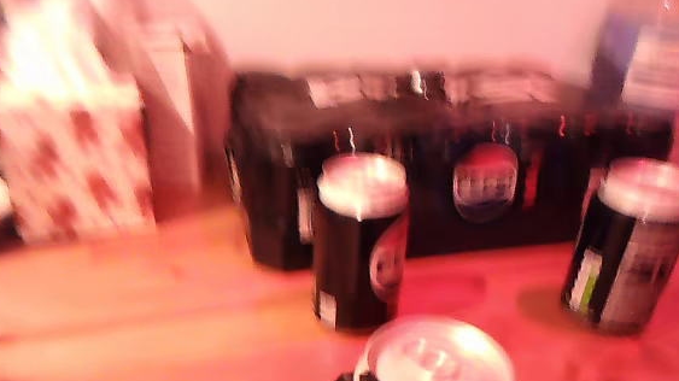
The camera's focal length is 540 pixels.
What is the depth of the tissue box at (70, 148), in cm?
46.7
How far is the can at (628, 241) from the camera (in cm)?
38.0
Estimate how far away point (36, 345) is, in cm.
37.0
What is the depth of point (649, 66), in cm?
65.4
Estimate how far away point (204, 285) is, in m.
0.438
